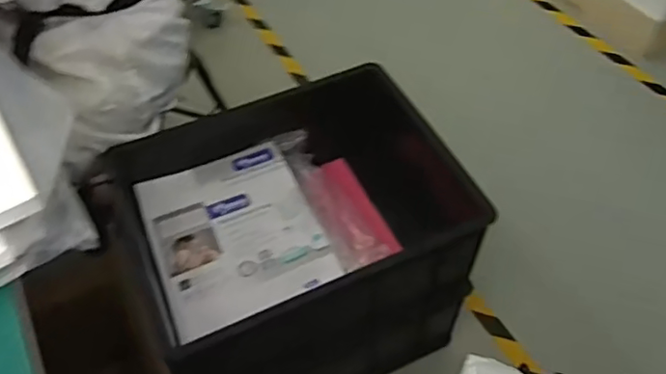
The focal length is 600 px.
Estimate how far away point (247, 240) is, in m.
1.014
